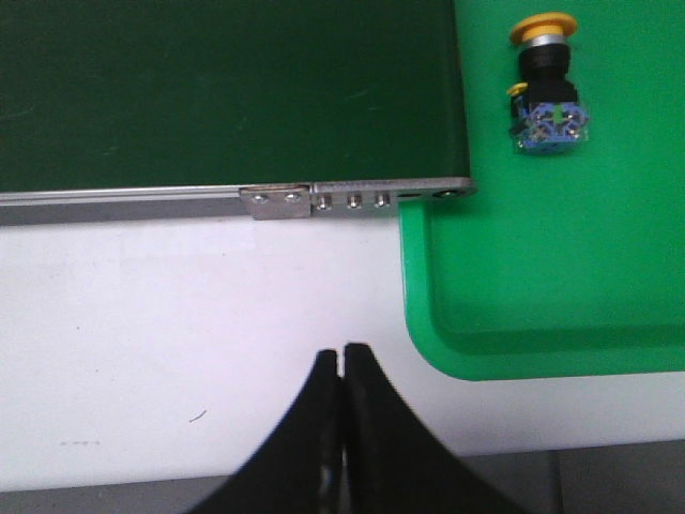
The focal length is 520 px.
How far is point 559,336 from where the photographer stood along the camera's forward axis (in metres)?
0.296

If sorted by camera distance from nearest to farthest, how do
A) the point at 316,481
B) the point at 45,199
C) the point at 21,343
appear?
1. the point at 316,481
2. the point at 45,199
3. the point at 21,343

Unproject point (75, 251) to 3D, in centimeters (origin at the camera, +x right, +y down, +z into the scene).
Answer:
(-15.1, 0.3, 29.4)

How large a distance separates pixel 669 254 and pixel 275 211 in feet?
0.772

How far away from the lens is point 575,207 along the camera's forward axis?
317 millimetres

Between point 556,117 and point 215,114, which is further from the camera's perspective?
point 556,117

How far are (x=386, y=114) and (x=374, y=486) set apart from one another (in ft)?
0.688

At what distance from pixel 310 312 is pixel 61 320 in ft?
0.442

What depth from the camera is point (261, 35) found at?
253 millimetres

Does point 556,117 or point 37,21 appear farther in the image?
point 556,117

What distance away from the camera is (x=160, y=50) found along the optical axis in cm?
24.7

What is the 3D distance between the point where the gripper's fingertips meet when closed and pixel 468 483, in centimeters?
5.4

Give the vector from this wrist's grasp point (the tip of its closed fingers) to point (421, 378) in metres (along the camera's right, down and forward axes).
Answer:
(0.041, 0.042, 0.176)

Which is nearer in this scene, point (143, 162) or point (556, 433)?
point (143, 162)

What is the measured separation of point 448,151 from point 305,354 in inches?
5.33

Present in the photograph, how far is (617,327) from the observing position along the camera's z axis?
12.06 inches

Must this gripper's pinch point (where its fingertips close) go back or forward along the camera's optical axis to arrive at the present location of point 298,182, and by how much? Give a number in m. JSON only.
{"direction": "forward", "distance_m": 0.128}

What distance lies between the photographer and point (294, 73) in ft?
0.827

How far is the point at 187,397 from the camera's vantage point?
0.286 m

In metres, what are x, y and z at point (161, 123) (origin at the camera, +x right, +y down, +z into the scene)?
(-0.085, -0.056, 0.242)

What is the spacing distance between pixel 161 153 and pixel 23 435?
171mm

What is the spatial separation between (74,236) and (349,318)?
0.529 feet

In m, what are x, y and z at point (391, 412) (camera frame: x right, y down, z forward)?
(0.007, 0.027, 0.085)

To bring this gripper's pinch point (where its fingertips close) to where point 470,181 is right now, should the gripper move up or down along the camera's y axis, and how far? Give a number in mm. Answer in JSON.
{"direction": "up", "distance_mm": 63}

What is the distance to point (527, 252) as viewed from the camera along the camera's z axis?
0.312 m

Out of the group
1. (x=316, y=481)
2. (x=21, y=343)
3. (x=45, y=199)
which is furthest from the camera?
(x=21, y=343)

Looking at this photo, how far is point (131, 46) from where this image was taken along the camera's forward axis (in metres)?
0.246
